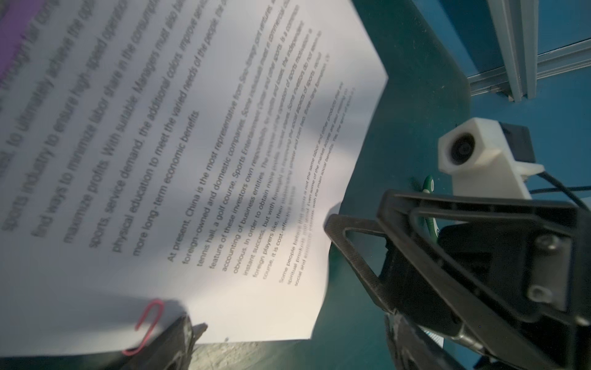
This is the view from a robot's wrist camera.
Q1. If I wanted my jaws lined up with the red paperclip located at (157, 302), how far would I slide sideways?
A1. 0.058 m left

